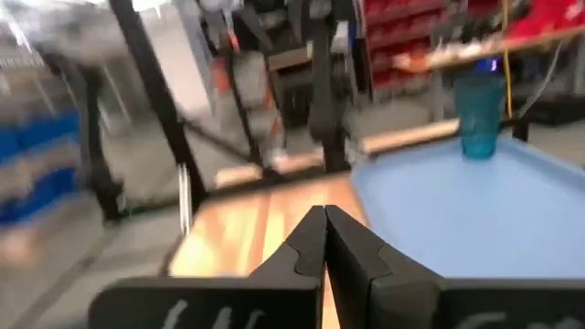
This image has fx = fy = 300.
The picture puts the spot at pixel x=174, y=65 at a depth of 4.54 m.
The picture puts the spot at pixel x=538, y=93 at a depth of 2.60 m.
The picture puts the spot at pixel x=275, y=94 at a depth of 3.20 m.
